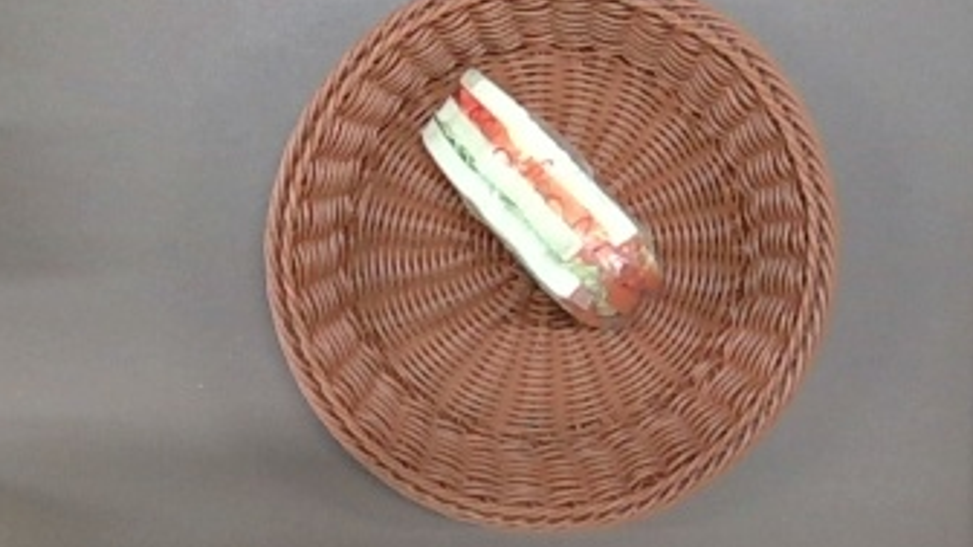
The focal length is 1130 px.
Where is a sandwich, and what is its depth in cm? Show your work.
Location: (537, 201)
Opposite edges: (499, 237), (577, 163)
Size in the image = √((577 - 499)² + (237 - 163)²) = 108 px
Physical size ≈ 5.0 cm
Distance from the camera = focal length × physical size / size in the image = 1130 × 5.0 / 108 = 52.3 cm
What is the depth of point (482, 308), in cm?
62.7
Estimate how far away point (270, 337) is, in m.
0.640
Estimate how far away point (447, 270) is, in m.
0.625
